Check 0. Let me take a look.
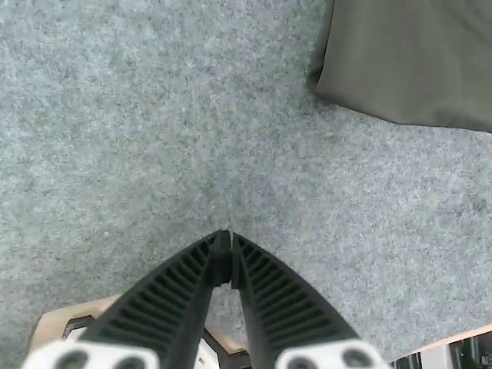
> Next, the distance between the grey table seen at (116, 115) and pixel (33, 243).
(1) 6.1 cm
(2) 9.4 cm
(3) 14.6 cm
2
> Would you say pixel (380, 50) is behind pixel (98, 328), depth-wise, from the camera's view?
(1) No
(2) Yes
2
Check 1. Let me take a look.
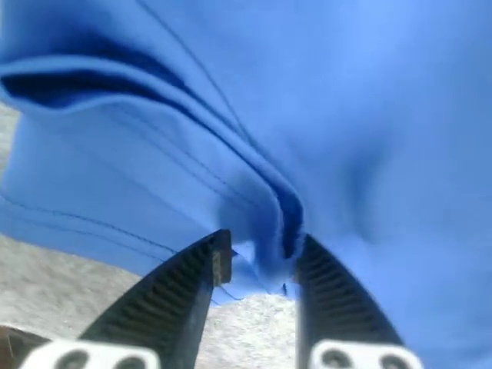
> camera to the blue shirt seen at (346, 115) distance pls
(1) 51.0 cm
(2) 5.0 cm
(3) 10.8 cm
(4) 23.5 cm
3
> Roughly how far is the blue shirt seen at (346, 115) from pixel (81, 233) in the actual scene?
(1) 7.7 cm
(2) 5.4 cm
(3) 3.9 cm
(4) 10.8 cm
4
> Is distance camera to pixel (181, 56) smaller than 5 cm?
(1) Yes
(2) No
2
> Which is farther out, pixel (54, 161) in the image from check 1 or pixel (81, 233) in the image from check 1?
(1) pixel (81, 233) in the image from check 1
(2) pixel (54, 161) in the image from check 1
1
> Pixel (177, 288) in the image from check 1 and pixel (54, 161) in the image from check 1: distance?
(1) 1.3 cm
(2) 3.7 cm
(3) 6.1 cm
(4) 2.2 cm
3
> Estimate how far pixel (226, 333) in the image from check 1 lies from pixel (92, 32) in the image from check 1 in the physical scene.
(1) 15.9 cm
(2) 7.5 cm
1
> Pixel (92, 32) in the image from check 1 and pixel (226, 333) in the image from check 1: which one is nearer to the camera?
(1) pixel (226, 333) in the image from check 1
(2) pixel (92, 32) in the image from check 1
2
